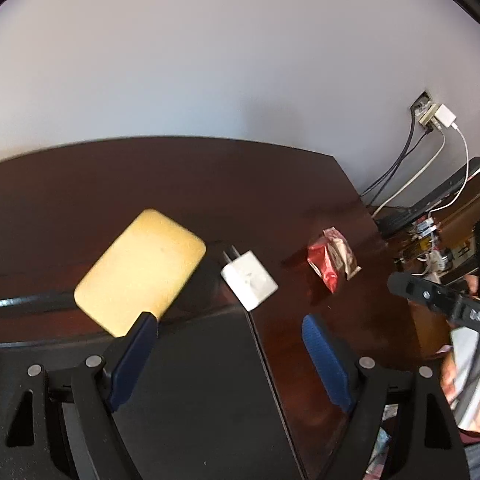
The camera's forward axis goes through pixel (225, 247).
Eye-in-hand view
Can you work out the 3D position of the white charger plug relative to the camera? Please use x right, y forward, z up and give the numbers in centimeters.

2.1, 22.5, -2.6

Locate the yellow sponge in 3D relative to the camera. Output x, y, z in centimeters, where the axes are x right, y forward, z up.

-7.2, 17.8, -1.5

